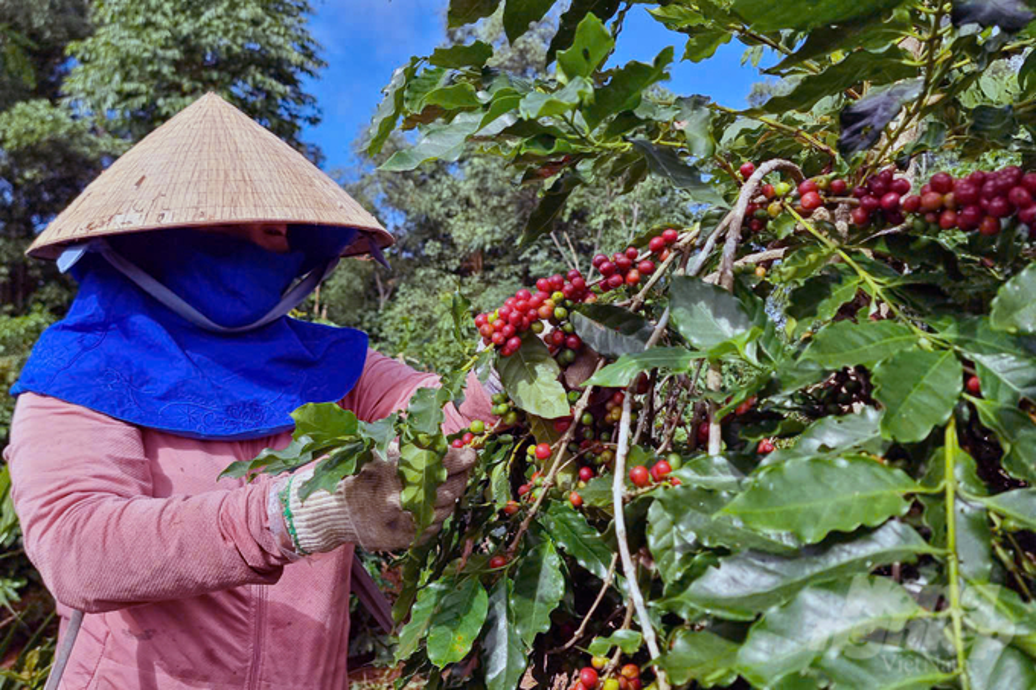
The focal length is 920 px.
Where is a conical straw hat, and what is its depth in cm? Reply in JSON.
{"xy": [207, 185], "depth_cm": 114.8}
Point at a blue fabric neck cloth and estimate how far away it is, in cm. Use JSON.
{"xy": [200, 334], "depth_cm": 119.5}
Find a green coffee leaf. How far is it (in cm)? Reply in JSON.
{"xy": [796, 573], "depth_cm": 49.7}
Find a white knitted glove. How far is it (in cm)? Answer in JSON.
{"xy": [369, 506], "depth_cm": 88.3}
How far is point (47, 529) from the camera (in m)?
0.953
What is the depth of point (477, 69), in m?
0.689
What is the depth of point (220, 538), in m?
0.925
